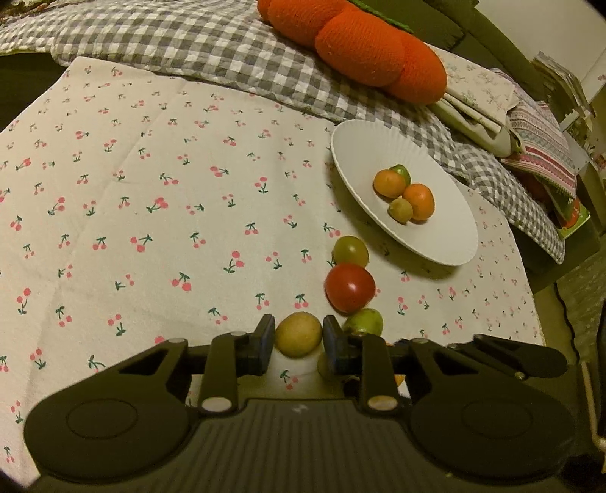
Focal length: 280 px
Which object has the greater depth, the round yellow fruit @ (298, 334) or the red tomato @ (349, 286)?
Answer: the red tomato
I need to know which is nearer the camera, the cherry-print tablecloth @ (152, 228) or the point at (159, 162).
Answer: the cherry-print tablecloth @ (152, 228)
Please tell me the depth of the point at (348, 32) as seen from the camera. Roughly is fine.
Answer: 11 in
